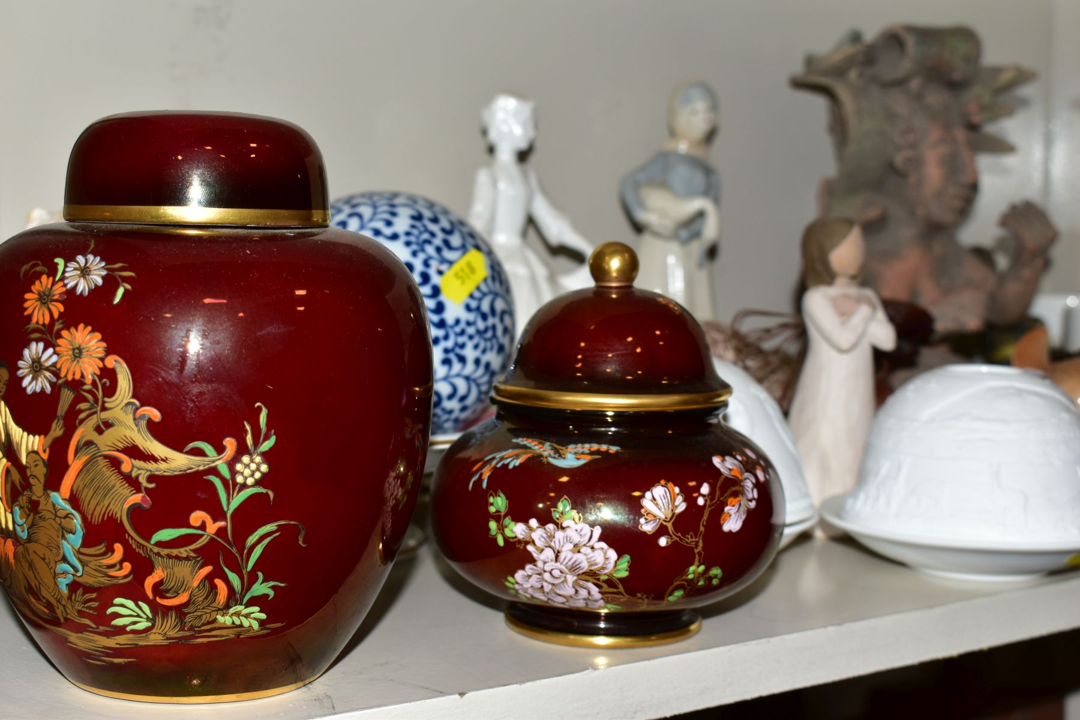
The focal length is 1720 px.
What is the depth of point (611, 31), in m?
0.95
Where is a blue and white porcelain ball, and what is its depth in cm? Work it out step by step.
Position in the image: (445, 294)
Edge pixels: (398, 192), (486, 406)
Span in pixels = √((486 − 398)² + (406 − 192)²) = 231 px
Real span ≈ 9.8 cm
Distance from the camera = focal length × real span ÷ span in pixels = 1720 × 9.8 ÷ 231 = 73.0 cm
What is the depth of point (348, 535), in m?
0.57
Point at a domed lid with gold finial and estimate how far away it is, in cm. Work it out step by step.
Position in the image: (612, 349)
Edge pixels: (518, 349), (707, 349)
Span in pixels = 707 − 518 = 189 px
Real span ≈ 6.9 cm
Distance from the camera = focal length × real span ÷ span in pixels = 1720 × 6.9 ÷ 189 = 62.8 cm
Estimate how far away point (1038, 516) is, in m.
0.69
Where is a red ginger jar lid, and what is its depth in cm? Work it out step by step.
Position in the image: (195, 171)
Edge pixels: (68, 168), (325, 175)
Span in pixels = √((325 − 68)² + (175 − 168)²) = 257 px
Real span ≈ 8.4 cm
Distance from the camera = focal length × real span ÷ span in pixels = 1720 × 8.4 ÷ 257 = 56.2 cm
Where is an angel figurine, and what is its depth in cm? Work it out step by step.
Position in the image: (836, 356)
Edge pixels: (831, 494), (840, 218)
Span in pixels = √((840 − 831)² + (494 − 218)²) = 276 px
Real span ≈ 12.8 cm
Distance from the camera = focal length × real span ÷ span in pixels = 1720 × 12.8 ÷ 276 = 79.8 cm
